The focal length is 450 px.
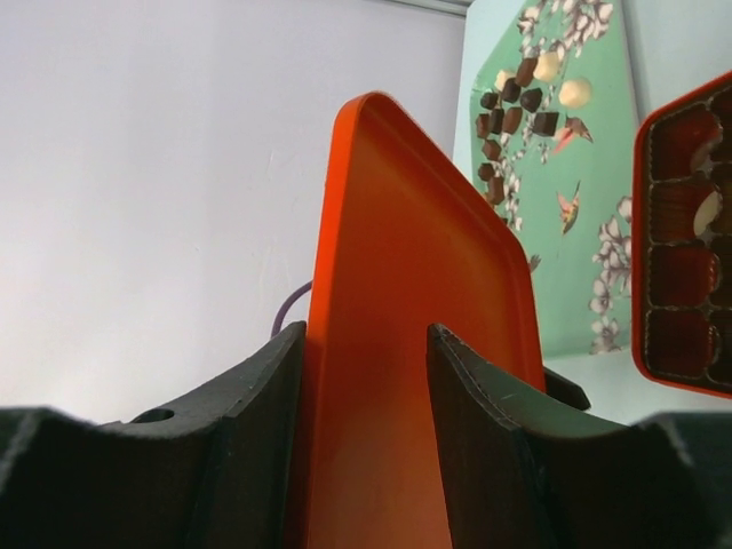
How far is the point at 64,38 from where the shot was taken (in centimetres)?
71.3

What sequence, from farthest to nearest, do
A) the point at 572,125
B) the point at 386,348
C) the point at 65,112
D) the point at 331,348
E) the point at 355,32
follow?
the point at 355,32
the point at 65,112
the point at 572,125
the point at 386,348
the point at 331,348

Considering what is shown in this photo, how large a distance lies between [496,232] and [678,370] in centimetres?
14.1

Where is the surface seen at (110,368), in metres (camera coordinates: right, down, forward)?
(-0.452, 0.159, 0.767)

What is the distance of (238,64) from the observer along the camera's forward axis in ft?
2.533

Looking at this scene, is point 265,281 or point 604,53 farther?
point 265,281

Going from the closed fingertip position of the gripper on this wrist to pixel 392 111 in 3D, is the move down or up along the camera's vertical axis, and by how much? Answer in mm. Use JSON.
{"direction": "up", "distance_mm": 86}

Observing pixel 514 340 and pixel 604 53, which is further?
pixel 604 53

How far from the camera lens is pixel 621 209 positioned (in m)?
0.392

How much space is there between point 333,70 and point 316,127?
0.355ft

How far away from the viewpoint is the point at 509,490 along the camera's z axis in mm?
62

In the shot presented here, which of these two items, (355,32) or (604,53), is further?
(355,32)

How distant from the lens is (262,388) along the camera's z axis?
3.47 inches

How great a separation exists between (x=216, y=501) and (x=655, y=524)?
5.4 centimetres

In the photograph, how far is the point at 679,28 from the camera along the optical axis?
35.1 centimetres

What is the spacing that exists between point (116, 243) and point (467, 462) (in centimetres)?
80.9

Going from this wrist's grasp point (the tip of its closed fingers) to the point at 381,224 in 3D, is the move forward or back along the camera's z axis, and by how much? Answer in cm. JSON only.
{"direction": "forward", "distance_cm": 2.4}

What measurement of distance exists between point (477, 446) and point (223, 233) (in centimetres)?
77.1

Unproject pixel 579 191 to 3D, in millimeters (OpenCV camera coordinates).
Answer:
(211, -87, 451)

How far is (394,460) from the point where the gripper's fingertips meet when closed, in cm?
4.7

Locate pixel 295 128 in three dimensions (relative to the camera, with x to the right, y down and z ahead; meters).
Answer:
(-0.136, -0.266, 0.801)

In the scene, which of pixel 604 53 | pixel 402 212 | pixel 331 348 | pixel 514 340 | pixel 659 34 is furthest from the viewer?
pixel 604 53

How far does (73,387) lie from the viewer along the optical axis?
0.758 m

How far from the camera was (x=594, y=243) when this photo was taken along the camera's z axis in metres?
0.424

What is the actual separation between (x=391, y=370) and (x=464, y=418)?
0.240 feet

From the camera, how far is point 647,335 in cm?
29.9

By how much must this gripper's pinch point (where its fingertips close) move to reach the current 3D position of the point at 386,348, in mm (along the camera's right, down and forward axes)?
(7, 9, 11)
